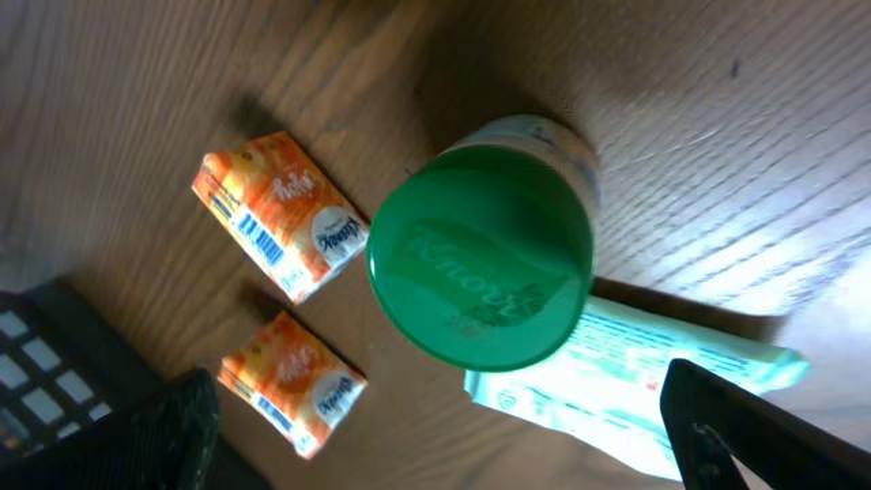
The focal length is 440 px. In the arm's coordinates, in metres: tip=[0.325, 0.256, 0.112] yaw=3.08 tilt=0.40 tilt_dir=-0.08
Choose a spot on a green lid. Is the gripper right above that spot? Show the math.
Green lid: at (482, 236)
Where the gripper would land: (484, 313)
Gap right in the picture ≈ -0.001 m
Gap up in the picture ≈ 0.023 m
Picture right, in the arm's axes = (cos(yaw), sin(yaw)) = (cos(3.08), sin(3.08)) = (-0.998, 0.062)
Picture up, in the arm's axes = (-sin(yaw), cos(yaw)) = (-0.062, -0.998)
Move = gap right × picture right + gap up × picture up = -0.001 × (-0.998, 0.062) + 0.023 × (-0.062, -0.998) = (0.000, -0.023) m
New position = tip + move = (0.325, 0.256) + (0.000, -0.023) = (0.325, 0.233) m
Length of the move = √(0.000² + (-0.023)²) = 0.023 m
Lined up (within 0.02 m)? 0.023 ≥ 0.02, so no
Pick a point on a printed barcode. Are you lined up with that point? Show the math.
Printed barcode: at (249, 226)
Where the gripper would land: (484, 313)
Gap right in the picture ≈ -0.120 m
Gap up in the picture ≈ -0.004 m
Picture right, in the arm's axes = (cos(yaw), sin(yaw)) = (cos(3.08), sin(3.08)) = (-0.998, 0.062)
Picture up, in the arm's axes = (-sin(yaw), cos(yaw)) = (-0.062, -0.998)
Move = gap right × picture right + gap up × picture up = -0.120 × (-0.998, 0.062) + (-0.004) × (-0.062, -0.998) = (0.120, -0.003) m
New position = tip + move = (0.325, 0.256) + (0.120, -0.003) = (0.445, 0.253) m
Length of the move = √(0.120² + (-0.003)²) = 0.120 m
Lined up (within 0.02 m)? 0.120 ≥ 0.02, so no
